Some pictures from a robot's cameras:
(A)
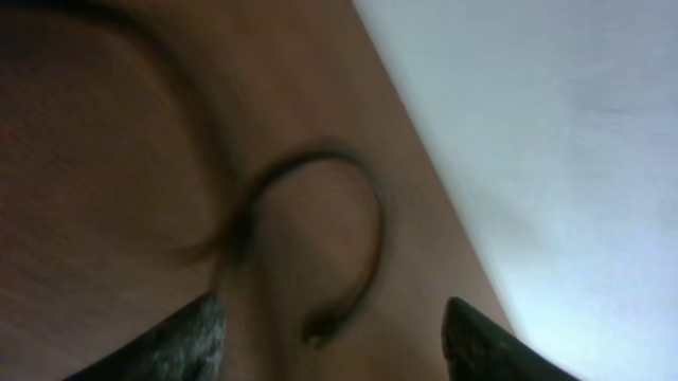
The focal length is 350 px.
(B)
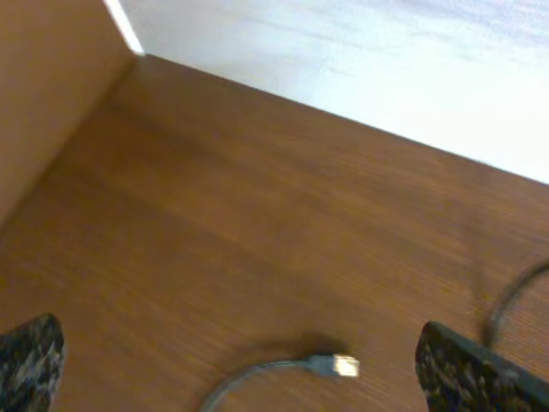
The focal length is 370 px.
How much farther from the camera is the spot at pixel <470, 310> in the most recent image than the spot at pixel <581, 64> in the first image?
5.5 centimetres.

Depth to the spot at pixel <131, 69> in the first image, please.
13.9 centimetres.

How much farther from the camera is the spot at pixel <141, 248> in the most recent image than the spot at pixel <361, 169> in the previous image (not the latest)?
5.8 centimetres.

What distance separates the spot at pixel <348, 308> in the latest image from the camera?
27.2 centimetres.

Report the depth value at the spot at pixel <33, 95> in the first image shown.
11.8 centimetres.

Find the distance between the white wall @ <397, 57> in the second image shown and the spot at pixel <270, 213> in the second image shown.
14.8 centimetres.

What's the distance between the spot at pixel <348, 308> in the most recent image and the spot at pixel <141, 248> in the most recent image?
17.2 centimetres.

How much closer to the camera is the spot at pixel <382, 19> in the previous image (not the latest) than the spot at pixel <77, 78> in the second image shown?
10.7 centimetres.

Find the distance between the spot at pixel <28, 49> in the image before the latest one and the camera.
11.7 centimetres.

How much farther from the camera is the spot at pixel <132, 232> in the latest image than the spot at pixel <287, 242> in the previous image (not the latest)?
10.9 centimetres.

